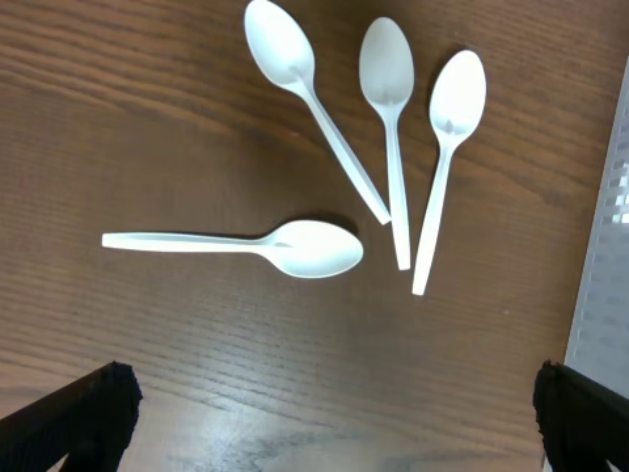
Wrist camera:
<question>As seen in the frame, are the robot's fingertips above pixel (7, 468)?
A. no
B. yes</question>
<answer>B. yes</answer>
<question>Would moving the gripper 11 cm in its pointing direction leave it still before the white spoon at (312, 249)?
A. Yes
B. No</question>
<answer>A. Yes</answer>
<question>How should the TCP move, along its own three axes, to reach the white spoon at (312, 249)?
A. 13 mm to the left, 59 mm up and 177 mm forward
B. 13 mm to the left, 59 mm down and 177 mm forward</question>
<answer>B. 13 mm to the left, 59 mm down and 177 mm forward</answer>
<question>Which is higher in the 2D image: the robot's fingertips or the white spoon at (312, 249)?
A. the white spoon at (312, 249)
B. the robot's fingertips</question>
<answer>A. the white spoon at (312, 249)</answer>
